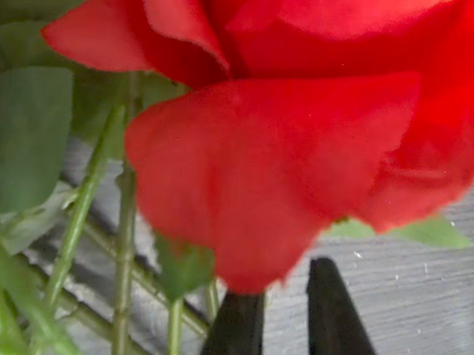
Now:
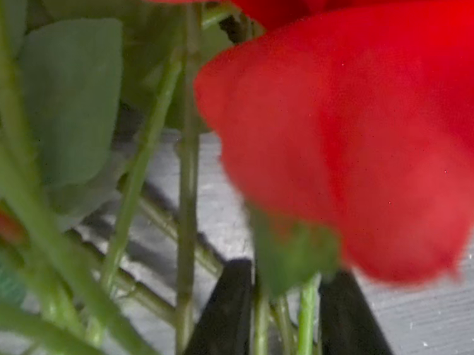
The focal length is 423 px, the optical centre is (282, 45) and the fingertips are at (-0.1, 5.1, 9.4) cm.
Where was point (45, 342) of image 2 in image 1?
out of view
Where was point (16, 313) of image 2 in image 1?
out of view
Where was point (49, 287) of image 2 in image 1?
out of view
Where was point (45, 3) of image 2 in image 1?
[5, 52]
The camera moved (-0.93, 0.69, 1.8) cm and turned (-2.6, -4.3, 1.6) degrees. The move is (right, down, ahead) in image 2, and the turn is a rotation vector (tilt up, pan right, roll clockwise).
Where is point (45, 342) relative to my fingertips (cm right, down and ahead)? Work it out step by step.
In image 1: out of view, so can't triangulate
Depth by eye ≈ 8.1 cm
Right of the camera ≈ -4.5 cm
Down from the camera ≈ 5.3 cm
Offset = (right, down, depth) − fingertips = (-4.5, 5.3, 8.1) − (-0.1, 5.1, 9.4) = (-4.4, 0.2, -1.3) cm
Would the fingertips close on that exact spot? maybe
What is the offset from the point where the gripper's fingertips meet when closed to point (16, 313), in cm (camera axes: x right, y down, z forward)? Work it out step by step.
In image 1: out of view, so can't triangulate
Depth by eye ≈ 7.7 cm
Right of the camera ≈ -4.9 cm
Down from the camera ≈ 4.6 cm
Offset = (right, down, depth) − fingertips = (-4.9, 4.6, 7.7) − (-0.1, 5.1, 9.4) = (-4.8, -0.5, -1.7) cm
Would the fingertips close on that exact spot? maybe
